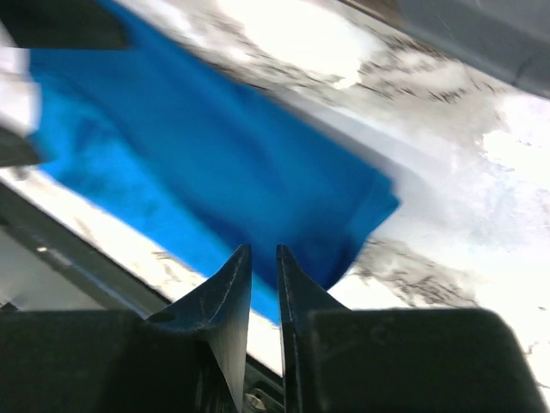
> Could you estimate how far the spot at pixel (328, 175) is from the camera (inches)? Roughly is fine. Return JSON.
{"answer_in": 7}
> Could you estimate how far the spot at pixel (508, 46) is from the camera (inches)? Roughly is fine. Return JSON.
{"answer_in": 4}
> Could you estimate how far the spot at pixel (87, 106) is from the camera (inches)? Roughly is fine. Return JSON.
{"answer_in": 9}
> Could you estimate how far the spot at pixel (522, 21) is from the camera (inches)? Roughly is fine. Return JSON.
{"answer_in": 4}
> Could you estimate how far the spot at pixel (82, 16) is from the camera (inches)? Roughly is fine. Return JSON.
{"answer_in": 7}
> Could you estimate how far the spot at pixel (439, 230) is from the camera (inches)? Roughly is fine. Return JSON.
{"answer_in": 6}
